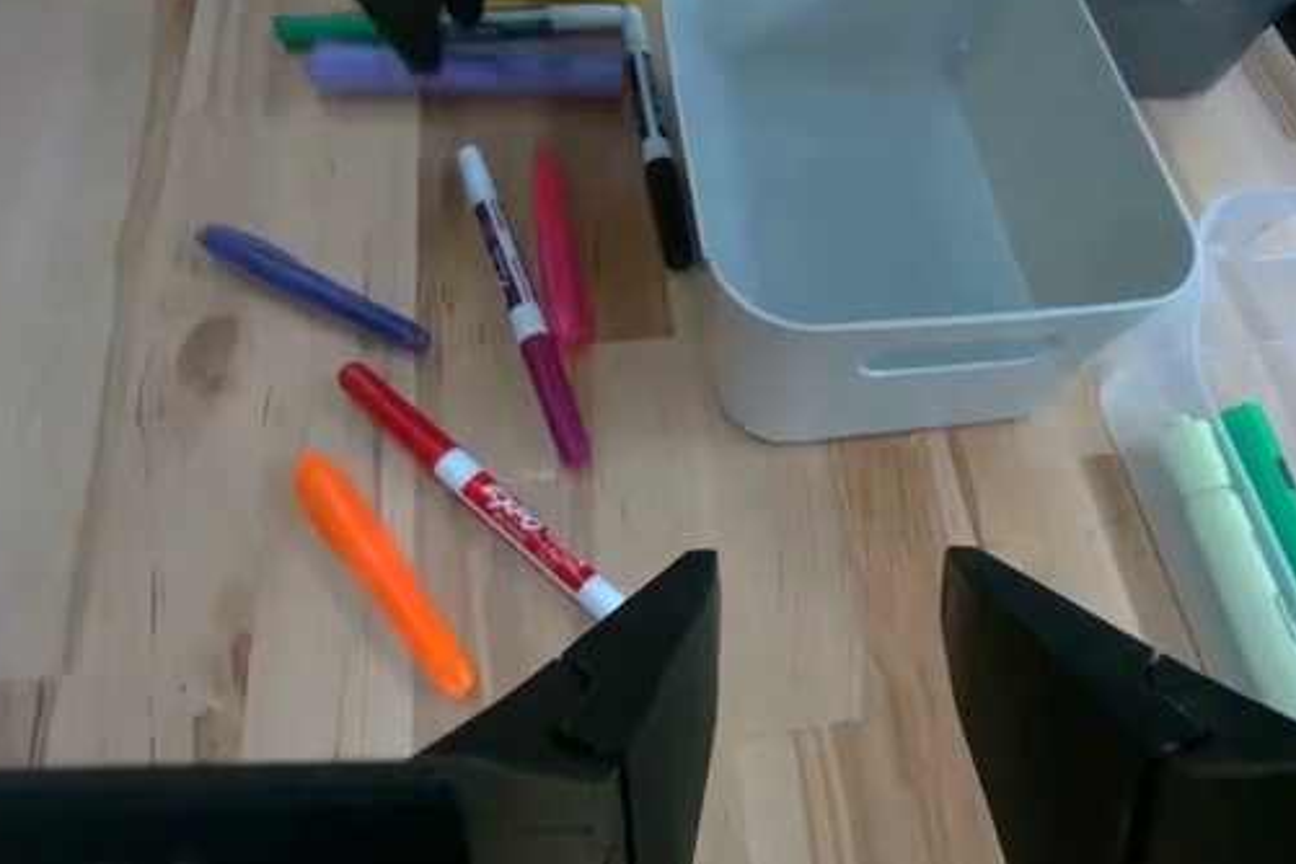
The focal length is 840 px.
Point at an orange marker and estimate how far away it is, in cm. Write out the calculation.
Pixel: (340, 513)
Endpoints: (301, 461), (471, 689)
Apparent size = √((471 − 301)² + (689 − 461)²) = 284 px
True size ≈ 8.6 cm
Distance = focal length × true size ÷ apparent size = 840 × 8.6 ÷ 284 = 25.4 cm
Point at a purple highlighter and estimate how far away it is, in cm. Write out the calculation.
Pixel: (350, 71)
Endpoints: (306, 68), (622, 72)
Apparent size = √((622 − 306)² + (72 − 68)²) = 316 px
True size ≈ 12.0 cm
Distance = focal length × true size ÷ apparent size = 840 × 12.0 ÷ 316 = 31.9 cm
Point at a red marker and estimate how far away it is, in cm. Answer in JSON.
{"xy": [438, 451], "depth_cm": 25.6}
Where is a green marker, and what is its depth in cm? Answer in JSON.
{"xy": [1248, 425], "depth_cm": 27.9}
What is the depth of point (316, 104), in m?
0.32
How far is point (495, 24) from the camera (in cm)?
34.2
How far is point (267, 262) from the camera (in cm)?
27.9
